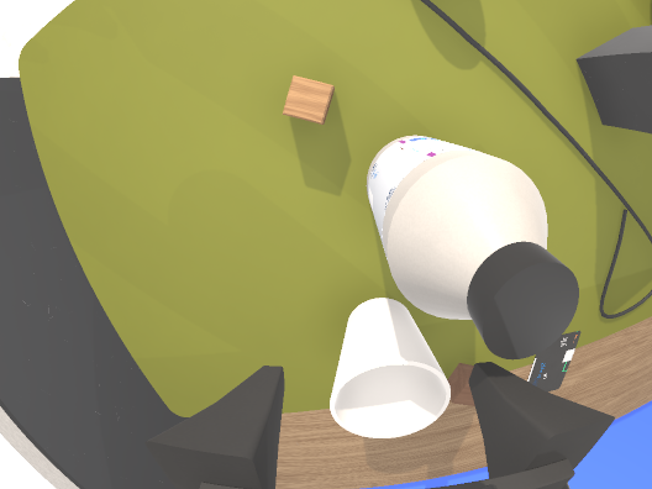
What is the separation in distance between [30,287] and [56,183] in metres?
0.11

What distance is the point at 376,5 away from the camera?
0.17 m

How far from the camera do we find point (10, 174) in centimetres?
21.9

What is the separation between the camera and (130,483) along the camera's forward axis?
27.8 centimetres

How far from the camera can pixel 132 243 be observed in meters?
0.24

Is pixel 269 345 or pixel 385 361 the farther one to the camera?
pixel 269 345

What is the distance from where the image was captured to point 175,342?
0.28 m

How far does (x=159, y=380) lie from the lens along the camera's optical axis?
0.988 ft

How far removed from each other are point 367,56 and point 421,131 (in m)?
0.06

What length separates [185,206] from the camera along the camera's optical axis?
0.23m

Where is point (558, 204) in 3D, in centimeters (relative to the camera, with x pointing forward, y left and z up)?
(21.0, -18.2, 3.4)

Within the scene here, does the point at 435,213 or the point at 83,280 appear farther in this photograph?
the point at 83,280

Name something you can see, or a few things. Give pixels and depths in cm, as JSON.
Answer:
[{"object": "box", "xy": [634, 90], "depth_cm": 12.7}, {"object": "block", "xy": [461, 385], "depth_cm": 25.3}, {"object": "cube", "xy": [309, 100], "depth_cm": 17.4}, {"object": "card", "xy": [553, 362], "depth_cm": 26.9}, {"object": "cup", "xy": [387, 388], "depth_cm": 22.7}, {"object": "bottle", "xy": [459, 232], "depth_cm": 9.1}]

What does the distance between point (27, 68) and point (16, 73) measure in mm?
1104

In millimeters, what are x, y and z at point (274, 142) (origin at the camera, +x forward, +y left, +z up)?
(207, 34, 67)

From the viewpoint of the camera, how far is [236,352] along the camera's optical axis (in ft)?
0.91

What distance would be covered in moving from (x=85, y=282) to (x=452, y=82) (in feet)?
1.38

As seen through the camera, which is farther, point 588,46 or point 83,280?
point 83,280
